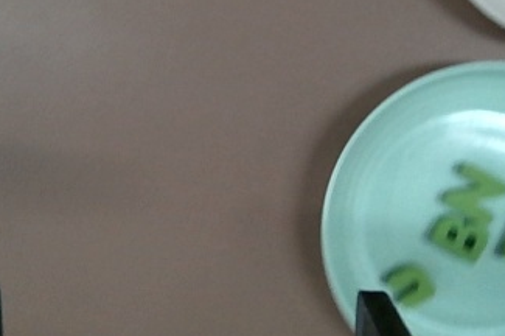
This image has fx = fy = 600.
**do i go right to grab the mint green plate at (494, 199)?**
Yep

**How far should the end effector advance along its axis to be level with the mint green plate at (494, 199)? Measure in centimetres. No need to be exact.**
Approximately 21 cm

